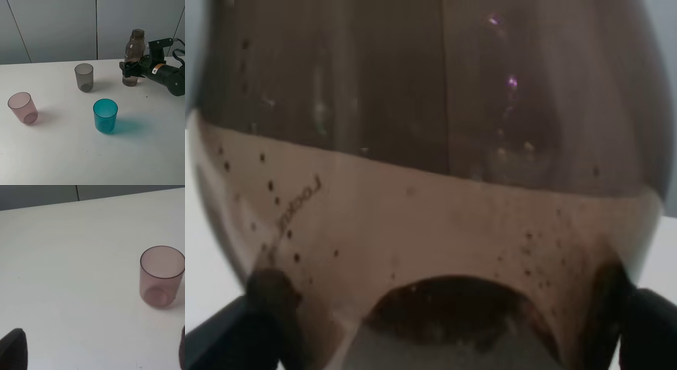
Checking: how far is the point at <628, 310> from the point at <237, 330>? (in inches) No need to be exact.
4 inches
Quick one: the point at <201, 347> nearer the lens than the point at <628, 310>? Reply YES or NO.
YES
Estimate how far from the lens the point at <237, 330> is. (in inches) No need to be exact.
4 inches
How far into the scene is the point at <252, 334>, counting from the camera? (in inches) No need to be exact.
4 inches
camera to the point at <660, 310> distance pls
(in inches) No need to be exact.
4 inches
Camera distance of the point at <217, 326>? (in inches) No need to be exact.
4 inches
